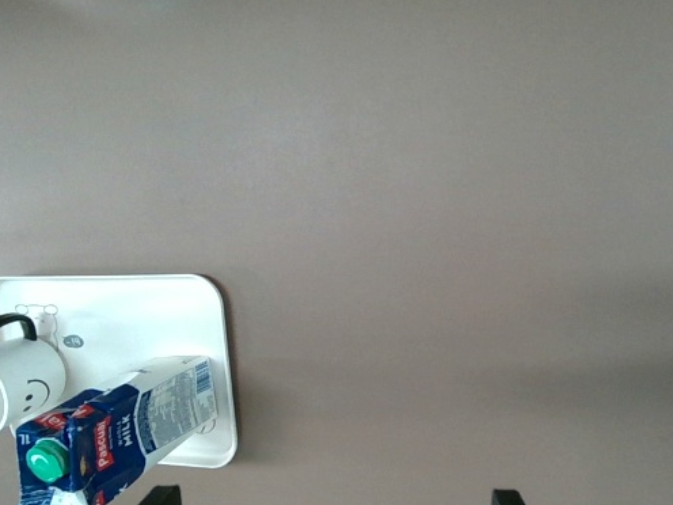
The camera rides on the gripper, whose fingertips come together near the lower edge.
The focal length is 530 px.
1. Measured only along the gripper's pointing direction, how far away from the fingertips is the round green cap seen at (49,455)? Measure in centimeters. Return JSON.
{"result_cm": 22.2}
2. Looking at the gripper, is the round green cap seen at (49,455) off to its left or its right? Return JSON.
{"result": "left"}
